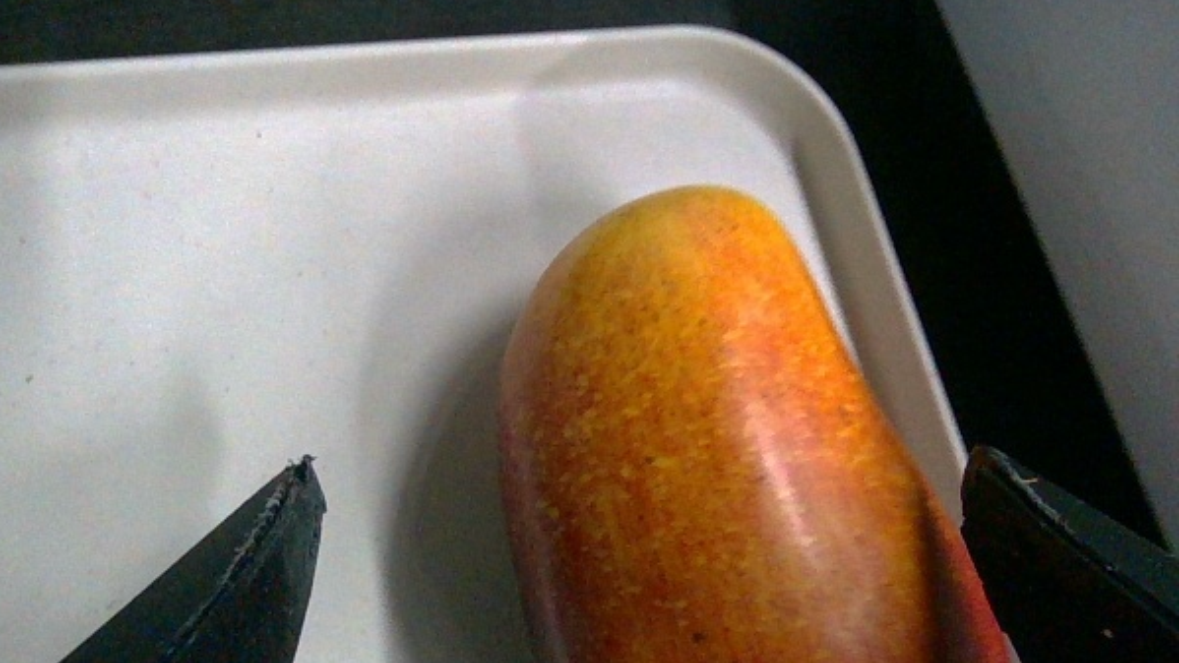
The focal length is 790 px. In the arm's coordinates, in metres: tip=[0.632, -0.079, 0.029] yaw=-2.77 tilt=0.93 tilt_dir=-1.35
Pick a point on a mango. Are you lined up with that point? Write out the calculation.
Mango: at (746, 404)
Where the gripper would land if lowered straight down: (638, 483)
Offset right in the picture ≈ 0.010 m
Offset up in the picture ≈ 0.007 m
Picture right, in the arm's axes = (cos(yaw), sin(yaw)) = (cos(-2.77), sin(-2.77)) = (-0.932, -0.363)
Picture up, in the arm's axes = (-sin(yaw), cos(yaw)) = (0.363, -0.932)
Move = offset right × picture right + offset up × picture up = 0.010 × (-0.932, -0.363) + 0.007 × (0.363, -0.932) = (-0.007, -0.010) m
Goal = tip + move = (0.632, -0.079) + (-0.007, -0.010) = (0.625, -0.089) m
Distance to move = √((-0.007)² + (-0.010)²) = 0.012 m
Lined up (within 0.02 m)? 0.012 < 0.02, so yes
